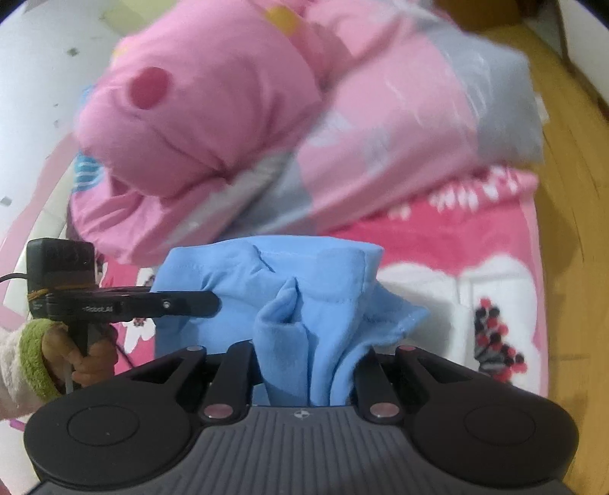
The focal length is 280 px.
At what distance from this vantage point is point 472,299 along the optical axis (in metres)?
0.216

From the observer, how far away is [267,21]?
22.8 centimetres

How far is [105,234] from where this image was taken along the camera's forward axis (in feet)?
1.387

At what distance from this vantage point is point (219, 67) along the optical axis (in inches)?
8.53

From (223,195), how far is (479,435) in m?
0.321

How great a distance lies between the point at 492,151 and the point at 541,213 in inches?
3.46

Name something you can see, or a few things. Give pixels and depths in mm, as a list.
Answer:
- pink blanket [438, 236]: 248 mm

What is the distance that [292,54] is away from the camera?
0.247 meters

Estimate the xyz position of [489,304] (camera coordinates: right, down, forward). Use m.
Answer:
(0.162, 0.045, 0.206)

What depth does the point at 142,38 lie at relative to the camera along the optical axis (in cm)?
21.6

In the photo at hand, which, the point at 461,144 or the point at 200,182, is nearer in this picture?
the point at 461,144

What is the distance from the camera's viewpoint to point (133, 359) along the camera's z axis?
1.523ft

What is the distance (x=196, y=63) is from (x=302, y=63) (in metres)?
0.115

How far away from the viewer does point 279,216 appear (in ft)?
1.024

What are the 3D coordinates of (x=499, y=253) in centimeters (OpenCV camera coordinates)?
(18.3, 0.0, 21.9)

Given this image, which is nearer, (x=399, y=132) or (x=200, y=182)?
(x=399, y=132)

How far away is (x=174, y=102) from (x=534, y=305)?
1.246 feet
